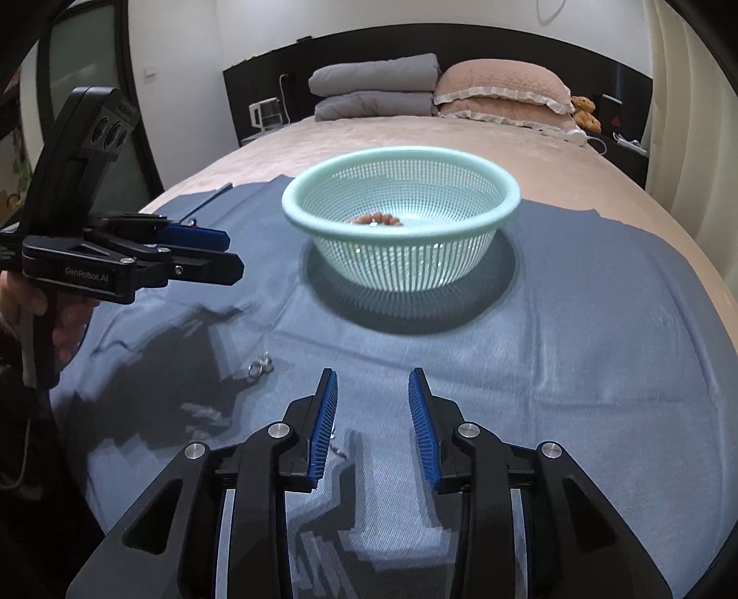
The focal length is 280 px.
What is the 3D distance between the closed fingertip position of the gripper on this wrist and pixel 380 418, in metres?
0.04

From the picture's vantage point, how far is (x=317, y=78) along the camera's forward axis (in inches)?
39.26

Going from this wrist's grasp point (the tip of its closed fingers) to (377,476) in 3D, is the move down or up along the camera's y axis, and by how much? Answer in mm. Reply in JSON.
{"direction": "down", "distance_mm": 54}

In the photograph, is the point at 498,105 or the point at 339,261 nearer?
the point at 339,261

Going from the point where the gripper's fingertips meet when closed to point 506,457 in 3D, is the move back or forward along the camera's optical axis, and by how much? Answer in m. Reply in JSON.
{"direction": "back", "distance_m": 0.063}

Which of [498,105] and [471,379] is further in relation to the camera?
[498,105]

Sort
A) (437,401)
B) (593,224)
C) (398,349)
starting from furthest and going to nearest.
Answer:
(593,224)
(398,349)
(437,401)

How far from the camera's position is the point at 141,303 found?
0.26 m

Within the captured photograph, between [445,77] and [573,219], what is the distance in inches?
43.59

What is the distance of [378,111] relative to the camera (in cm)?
103.8

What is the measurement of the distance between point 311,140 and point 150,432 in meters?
0.86

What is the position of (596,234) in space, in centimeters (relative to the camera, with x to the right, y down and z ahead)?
(28.3, -9.0, 25.6)

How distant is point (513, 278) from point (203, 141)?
214.0 centimetres

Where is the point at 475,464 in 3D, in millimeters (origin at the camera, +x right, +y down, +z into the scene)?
(29, 42, 63)

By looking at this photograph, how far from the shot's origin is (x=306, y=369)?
184mm

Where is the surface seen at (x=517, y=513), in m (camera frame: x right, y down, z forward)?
(0.077, 0.106, 0.101)

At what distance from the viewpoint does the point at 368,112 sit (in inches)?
41.34

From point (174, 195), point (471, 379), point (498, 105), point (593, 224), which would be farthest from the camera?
point (498, 105)

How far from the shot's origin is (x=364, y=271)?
0.20 metres

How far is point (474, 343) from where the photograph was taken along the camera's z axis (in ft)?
0.60

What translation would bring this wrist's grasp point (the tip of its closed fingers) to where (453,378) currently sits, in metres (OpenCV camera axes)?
(0.052, 0.009, 0.038)

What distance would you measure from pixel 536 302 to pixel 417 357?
11.2 cm

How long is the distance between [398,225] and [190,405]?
0.25 m

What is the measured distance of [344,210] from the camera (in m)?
0.30

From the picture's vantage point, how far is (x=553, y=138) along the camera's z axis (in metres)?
0.73

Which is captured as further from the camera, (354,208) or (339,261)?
(354,208)

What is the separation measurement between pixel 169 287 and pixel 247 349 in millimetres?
169
